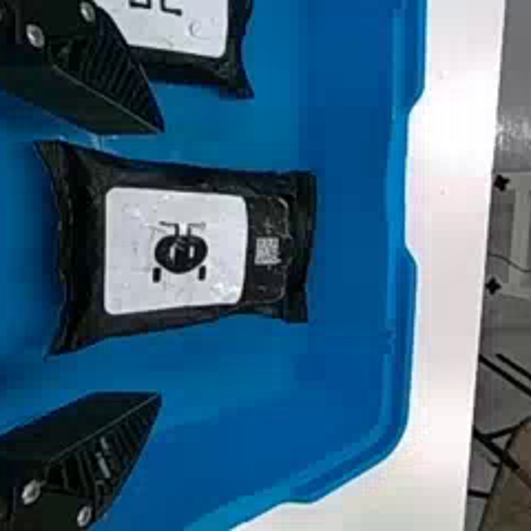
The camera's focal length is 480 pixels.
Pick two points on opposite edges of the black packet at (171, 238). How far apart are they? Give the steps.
Real size ~ 13.4 cm
Endpoints: (57, 247), (313, 228)
Apparent size = sqrt((313 - 57)**2 + (247 - 228)**2) = 257 px
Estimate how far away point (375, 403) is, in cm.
28.6
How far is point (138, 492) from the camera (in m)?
0.234
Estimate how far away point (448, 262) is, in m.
0.418
